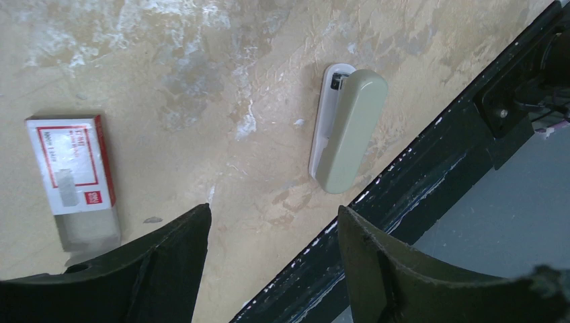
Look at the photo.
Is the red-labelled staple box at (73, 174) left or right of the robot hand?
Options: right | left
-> left
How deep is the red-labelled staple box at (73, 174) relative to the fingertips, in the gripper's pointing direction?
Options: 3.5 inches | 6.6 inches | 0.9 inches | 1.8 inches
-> 1.8 inches
